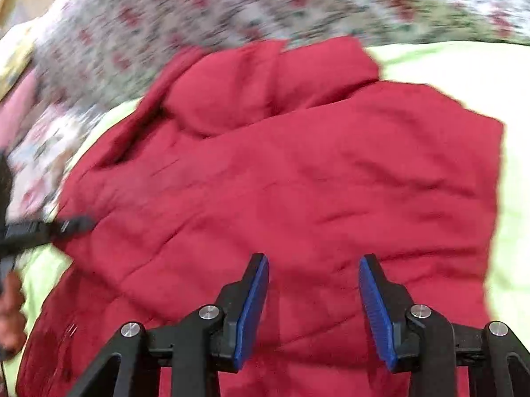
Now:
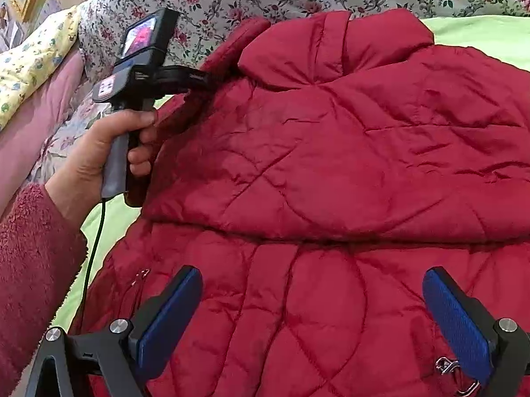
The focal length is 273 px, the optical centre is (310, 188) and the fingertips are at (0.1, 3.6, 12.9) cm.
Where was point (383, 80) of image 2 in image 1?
[309, 127]
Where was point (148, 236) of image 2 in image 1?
[77, 290]
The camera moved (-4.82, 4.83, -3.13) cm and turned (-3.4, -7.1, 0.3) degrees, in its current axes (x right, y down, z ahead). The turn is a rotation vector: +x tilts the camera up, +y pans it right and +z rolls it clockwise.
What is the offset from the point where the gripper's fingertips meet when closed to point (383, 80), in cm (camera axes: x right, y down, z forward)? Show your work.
In image 1: (309, 127)
Lens distortion: too large to triangulate
Depth by eye ≈ 22.5 cm
Right of the camera ≈ 6.5 cm
Down from the camera ≈ -9.7 cm
Offset = (right, down, depth) − fingertips = (6.5, -9.7, 22.5) − (0.1, 3.6, 12.9) = (6.4, -13.3, 9.6) cm
Between the fingers? no
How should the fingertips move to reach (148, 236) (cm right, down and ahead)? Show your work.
In image 1: (77, 290)
Lens distortion: too large to triangulate
Depth by eye ≈ 28.3 cm
Right of the camera ≈ -19.3 cm
Down from the camera ≈ 5.7 cm
Offset = (right, down, depth) − fingertips = (-19.3, 5.7, 28.3) − (0.1, 3.6, 12.9) = (-19.4, 2.1, 15.4) cm
Between the fingers? no
